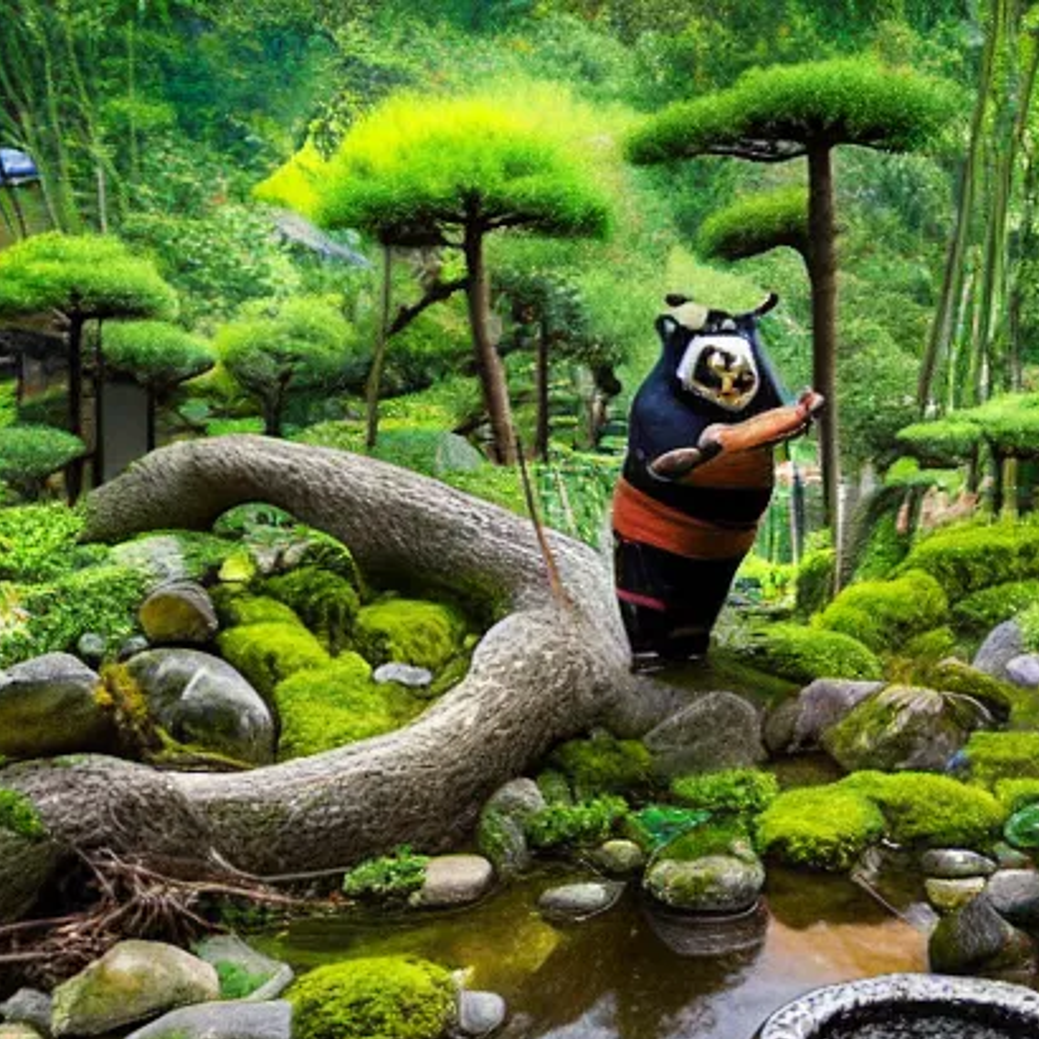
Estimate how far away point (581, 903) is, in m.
4.363
